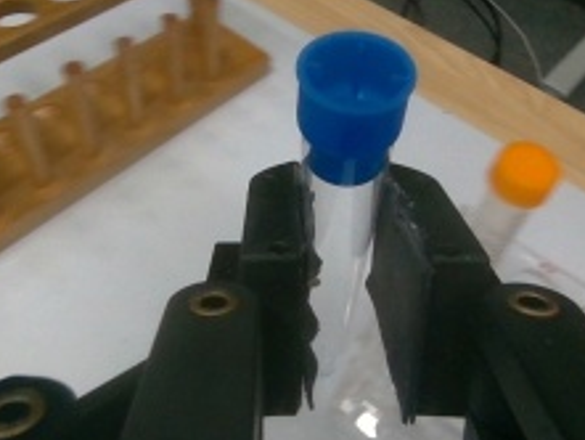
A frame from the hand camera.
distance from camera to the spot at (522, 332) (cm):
7
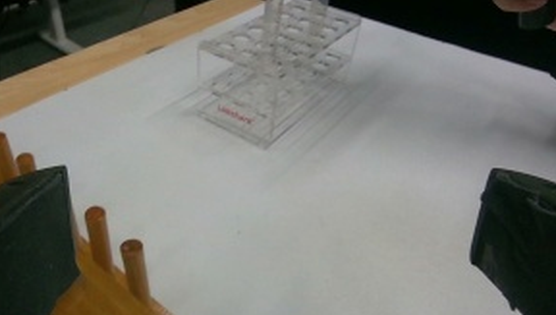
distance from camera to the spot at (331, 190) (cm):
34
